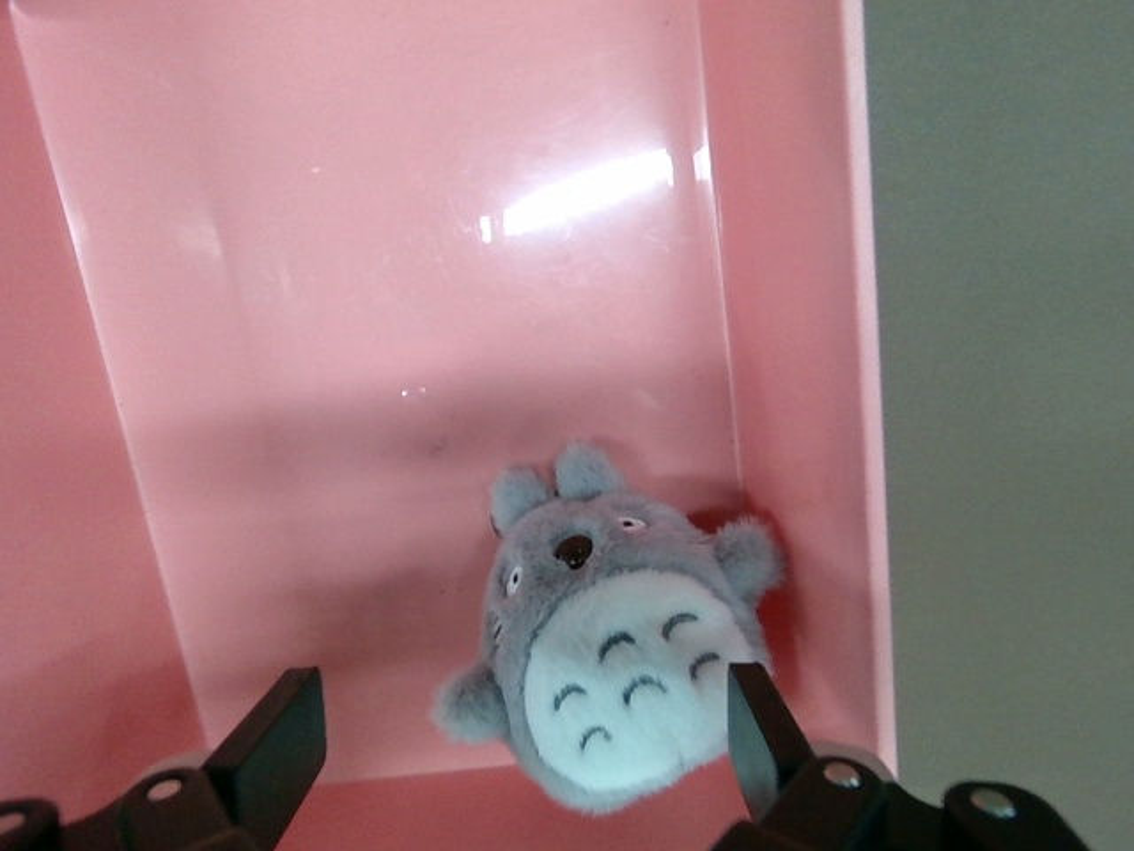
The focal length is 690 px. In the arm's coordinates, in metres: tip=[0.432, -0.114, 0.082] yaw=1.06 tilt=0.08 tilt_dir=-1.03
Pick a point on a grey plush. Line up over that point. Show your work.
Grey plush: pixel (612, 667)
Going straight down, the gripper lands at: (534, 624)
Gap right in the picture ≈ 0.021 m
Gap up in the picture ≈ -0.008 m
Picture right, in the arm's axes = (cos(yaw), sin(yaw)) = (cos(1.06), sin(1.06)) = (0.489, 0.872)
Picture up, in the arm's axes = (-sin(yaw), cos(yaw)) = (-0.872, 0.489)
Move = gap right × picture right + gap up × picture up = 0.021 × (0.489, 0.872) + (-0.008) × (-0.872, 0.489) = (0.017, 0.014) m
New position = tip + move = (0.432, -0.114) + (0.017, 0.014) = (0.449, -0.100) m
Distance to move = √(0.017² + 0.014²) = 0.022 m
Already lined up (within 0.02 m)? 0.022 ≥ 0.02, so no
